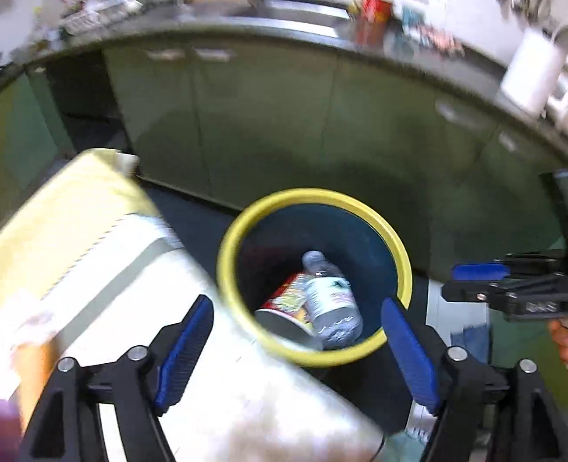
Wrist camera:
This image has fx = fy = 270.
Query: Looking at this photo, what's the depth of the surface at (450,51)?
Result: Close to 60.5 cm.
Query: How far away does the surface at (404,394) sit from the point where this was shot?
Result: 75.7 cm, roughly.
Query: What depth would a depth sensor at the camera report for the surface at (187,123)?
Result: Close to 80.2 cm.
Query: How far from the surface at (404,394) is the surface at (454,286)?
Result: 82.0 cm or so.
Query: Give me the direct distance from the surface at (127,224) to the surface at (204,402).
Result: I get 20.0 cm.
